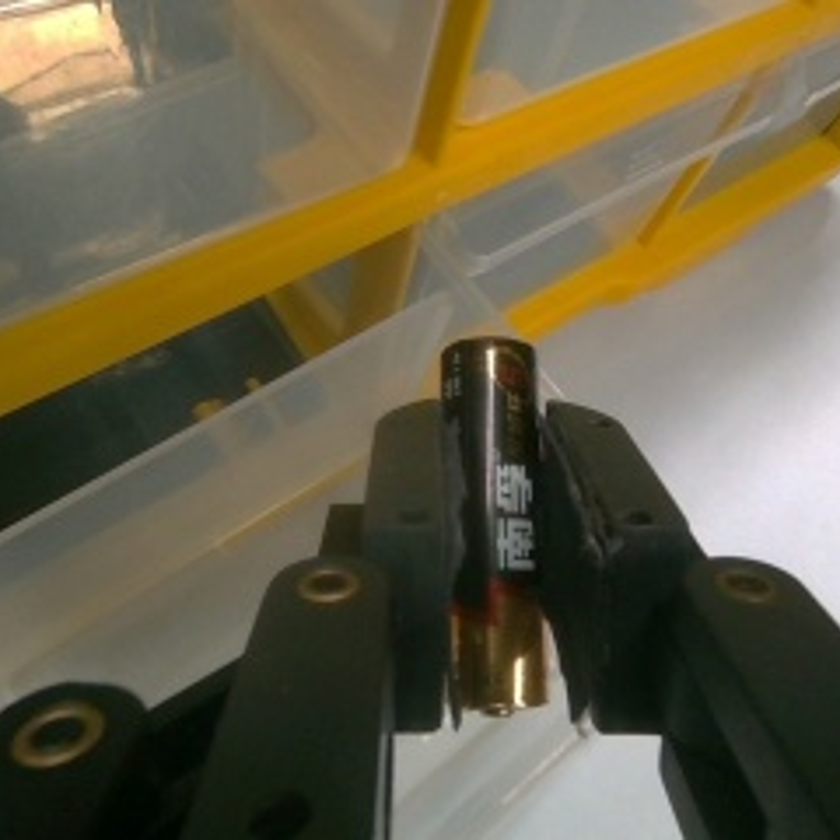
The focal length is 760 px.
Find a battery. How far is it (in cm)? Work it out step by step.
Location: (488, 372)
Opposite edges: (487, 337), (500, 715)
Size in pixels = √((500 − 487)² + (715 − 337)²) = 378 px
Real size ≈ 4.4 cm
Depth = focal length × real size / size in pixels = 760 × 4.4 / 378 = 8.8 cm
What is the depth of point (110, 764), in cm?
5.4
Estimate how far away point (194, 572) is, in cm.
21.6
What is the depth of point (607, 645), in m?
0.071
